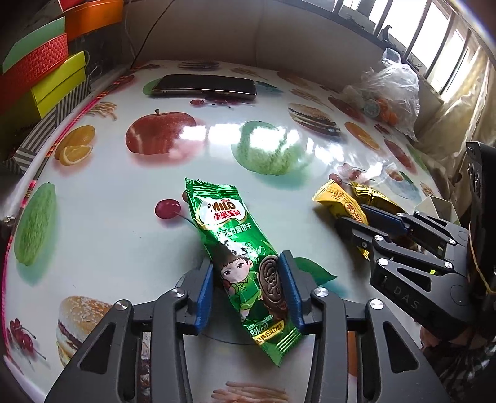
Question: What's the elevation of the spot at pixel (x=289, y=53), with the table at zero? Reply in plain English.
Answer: It's 2.0 inches up.

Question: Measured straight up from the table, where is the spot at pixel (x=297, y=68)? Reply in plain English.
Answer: Its height is 0.6 inches.

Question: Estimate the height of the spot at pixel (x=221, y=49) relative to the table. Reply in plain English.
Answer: Its height is 1.1 inches.

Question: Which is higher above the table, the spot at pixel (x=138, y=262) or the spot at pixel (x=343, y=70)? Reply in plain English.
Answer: The spot at pixel (x=343, y=70) is higher.

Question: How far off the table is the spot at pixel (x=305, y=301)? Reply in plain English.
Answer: Its height is 2.1 inches.

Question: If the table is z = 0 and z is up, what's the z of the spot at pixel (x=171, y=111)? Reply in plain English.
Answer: It's 0.0 inches up.

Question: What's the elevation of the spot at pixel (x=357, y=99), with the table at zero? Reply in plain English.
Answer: Its height is 0.9 inches.

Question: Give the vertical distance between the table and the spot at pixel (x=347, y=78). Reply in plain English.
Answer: Its height is 1.7 inches.

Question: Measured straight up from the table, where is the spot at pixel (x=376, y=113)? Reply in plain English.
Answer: It's 0.7 inches up.

